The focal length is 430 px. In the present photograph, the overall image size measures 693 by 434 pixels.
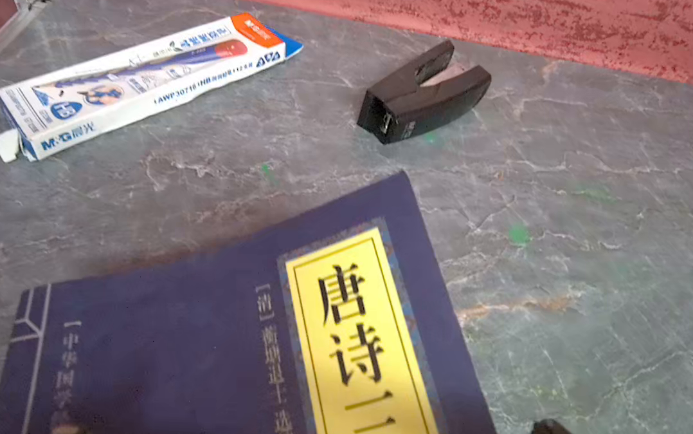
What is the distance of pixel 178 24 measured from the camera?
33.6cm

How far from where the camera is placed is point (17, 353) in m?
0.12

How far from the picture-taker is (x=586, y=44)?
44.2cm

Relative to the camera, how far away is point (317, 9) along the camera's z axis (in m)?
0.42

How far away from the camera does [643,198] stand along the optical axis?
31.8 cm

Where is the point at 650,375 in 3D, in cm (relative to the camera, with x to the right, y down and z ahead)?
(15.2, 7.4, 23.4)

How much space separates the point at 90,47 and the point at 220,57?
0.10 metres

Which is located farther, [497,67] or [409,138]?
[497,67]

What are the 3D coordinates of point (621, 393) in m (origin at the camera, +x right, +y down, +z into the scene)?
(0.132, 0.079, 0.224)

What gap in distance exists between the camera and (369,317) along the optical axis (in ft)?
0.39

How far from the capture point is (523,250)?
26.7cm

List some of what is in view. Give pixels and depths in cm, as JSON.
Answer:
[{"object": "black stapler", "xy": [423, 96], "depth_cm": 29.3}, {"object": "pen box", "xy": [143, 89], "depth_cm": 25.9}]

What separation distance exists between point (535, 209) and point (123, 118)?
265 mm

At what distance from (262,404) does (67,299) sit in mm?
71

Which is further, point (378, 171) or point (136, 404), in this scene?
point (378, 171)

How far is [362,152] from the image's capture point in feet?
0.95

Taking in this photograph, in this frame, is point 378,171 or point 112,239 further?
point 378,171

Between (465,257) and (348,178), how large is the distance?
8.2cm
